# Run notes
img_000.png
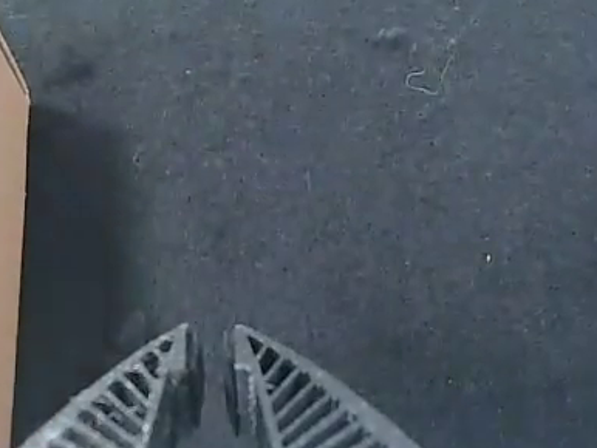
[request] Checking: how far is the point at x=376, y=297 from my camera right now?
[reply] 7.2 inches
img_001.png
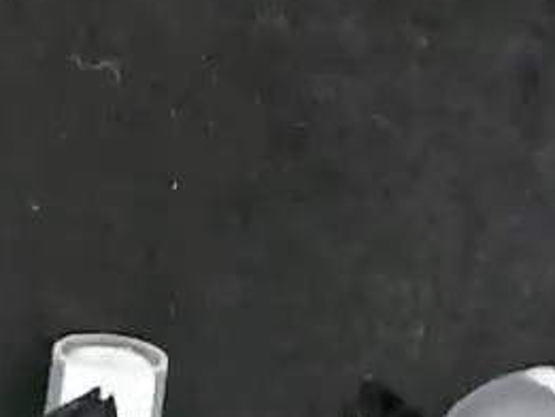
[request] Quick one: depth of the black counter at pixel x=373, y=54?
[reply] 5.8 inches
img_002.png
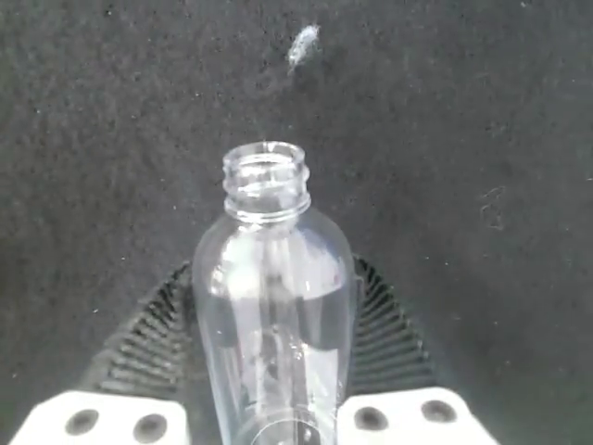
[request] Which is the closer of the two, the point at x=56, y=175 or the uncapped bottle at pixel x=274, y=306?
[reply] the uncapped bottle at pixel x=274, y=306
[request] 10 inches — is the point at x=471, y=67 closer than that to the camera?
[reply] yes
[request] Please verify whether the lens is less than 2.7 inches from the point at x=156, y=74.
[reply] no
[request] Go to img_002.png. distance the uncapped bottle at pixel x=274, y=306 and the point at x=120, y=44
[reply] 4.5 inches
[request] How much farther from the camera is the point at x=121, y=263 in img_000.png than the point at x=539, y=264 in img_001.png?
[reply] 1.1 inches
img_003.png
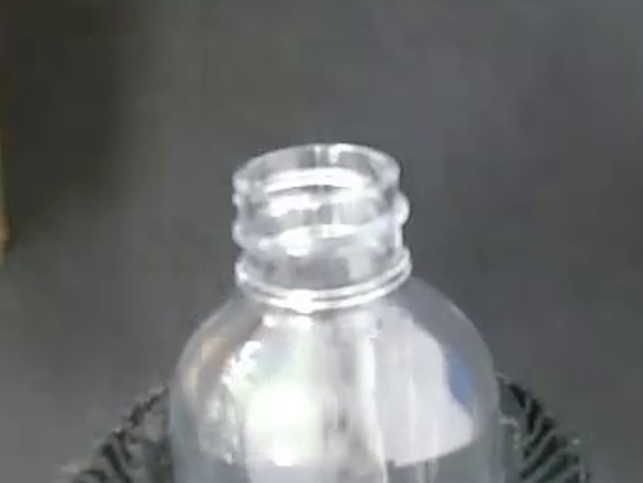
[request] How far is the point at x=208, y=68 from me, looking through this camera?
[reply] 7.4 inches
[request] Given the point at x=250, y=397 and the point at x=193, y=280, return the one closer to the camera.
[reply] the point at x=250, y=397
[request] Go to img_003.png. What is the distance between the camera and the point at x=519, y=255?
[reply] 7.2 inches
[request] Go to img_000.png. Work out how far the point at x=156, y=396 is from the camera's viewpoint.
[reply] 4.3 inches
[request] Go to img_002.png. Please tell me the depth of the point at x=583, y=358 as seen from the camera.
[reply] 6.5 inches
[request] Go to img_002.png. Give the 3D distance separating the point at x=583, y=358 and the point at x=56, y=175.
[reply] 8.4 inches
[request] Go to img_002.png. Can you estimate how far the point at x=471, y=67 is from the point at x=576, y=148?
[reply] 2.0 inches
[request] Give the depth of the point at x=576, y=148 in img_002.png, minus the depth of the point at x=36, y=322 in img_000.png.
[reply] -0.9 inches
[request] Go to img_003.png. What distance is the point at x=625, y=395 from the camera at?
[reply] 7.1 inches
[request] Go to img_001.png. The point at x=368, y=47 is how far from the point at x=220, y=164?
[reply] 1.1 inches
